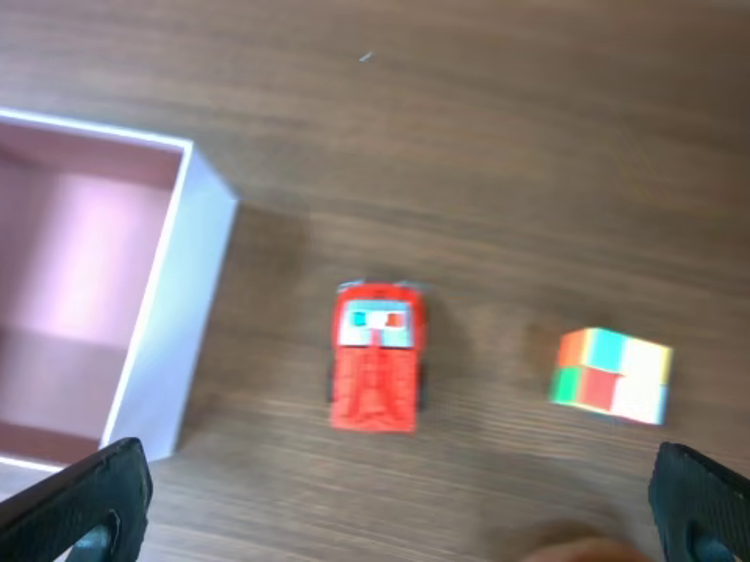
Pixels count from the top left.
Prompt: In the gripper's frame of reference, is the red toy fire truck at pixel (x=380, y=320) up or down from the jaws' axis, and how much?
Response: down: 0.075 m

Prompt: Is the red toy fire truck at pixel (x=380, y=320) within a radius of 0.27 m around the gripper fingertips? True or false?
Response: true

